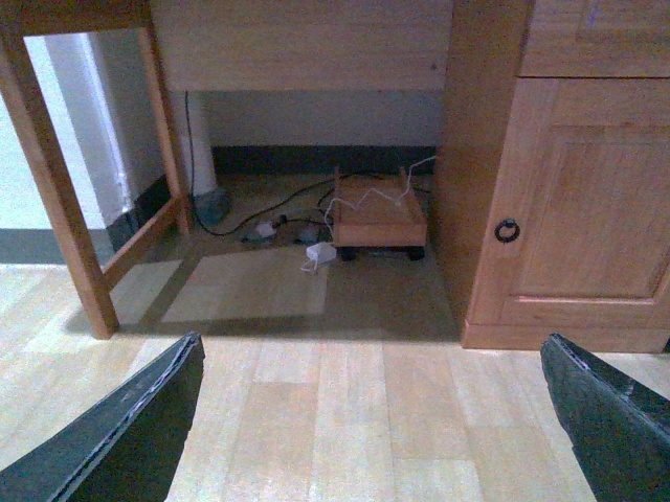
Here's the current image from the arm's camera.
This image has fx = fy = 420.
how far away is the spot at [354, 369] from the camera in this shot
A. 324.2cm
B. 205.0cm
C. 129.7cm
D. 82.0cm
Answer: D
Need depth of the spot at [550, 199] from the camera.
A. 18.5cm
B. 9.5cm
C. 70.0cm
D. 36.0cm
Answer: C
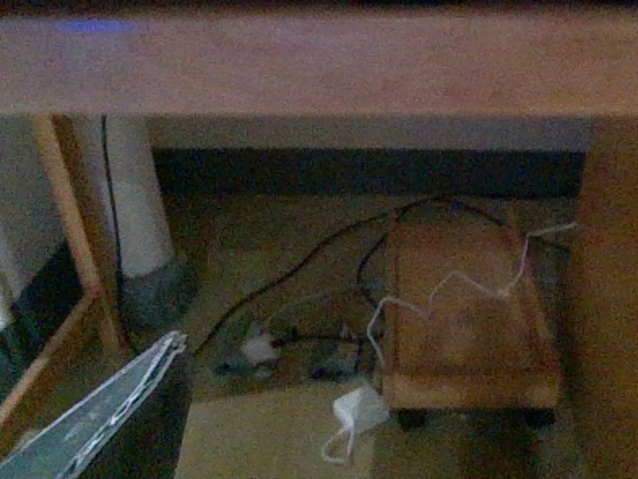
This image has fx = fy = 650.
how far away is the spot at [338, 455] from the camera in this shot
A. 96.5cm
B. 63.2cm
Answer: A
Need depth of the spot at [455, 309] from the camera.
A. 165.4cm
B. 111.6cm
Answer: B
